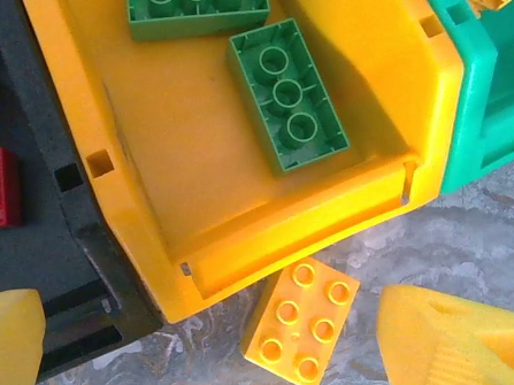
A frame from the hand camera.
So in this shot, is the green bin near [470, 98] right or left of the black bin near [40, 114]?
Right
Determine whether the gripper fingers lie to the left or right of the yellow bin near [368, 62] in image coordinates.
Left
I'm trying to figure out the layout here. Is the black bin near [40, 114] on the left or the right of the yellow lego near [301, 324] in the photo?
Left
